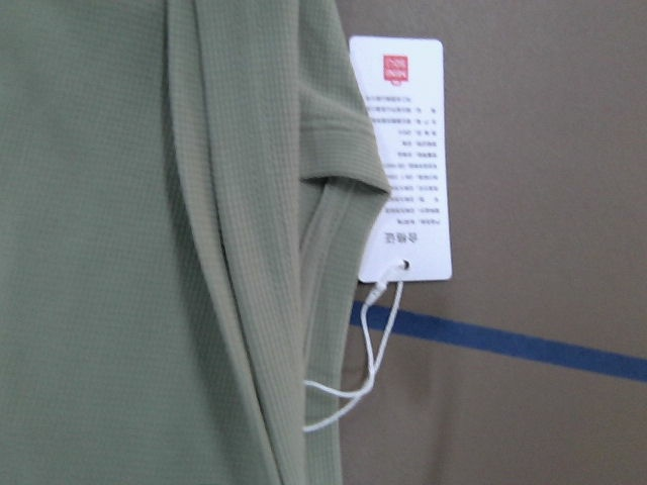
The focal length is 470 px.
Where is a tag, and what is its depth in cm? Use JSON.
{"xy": [398, 71], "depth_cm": 19.6}
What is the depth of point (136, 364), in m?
0.17
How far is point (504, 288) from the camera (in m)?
0.20
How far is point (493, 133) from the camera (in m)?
0.20
